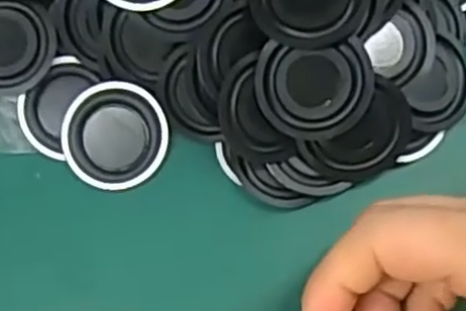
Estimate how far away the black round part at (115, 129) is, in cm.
28.2
